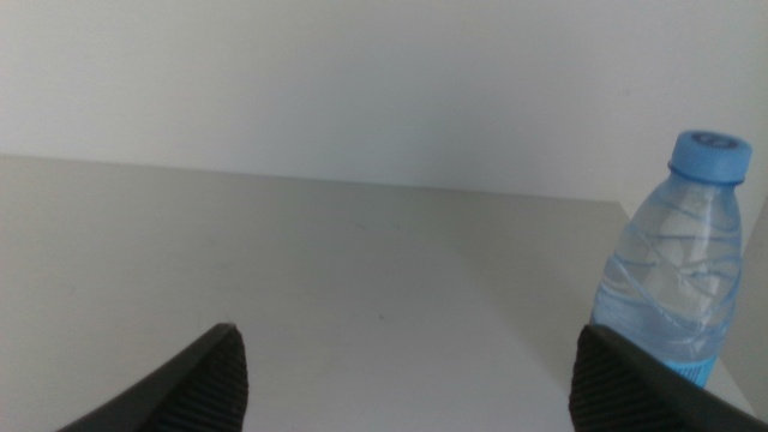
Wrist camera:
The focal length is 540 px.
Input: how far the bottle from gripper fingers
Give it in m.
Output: 0.196 metres
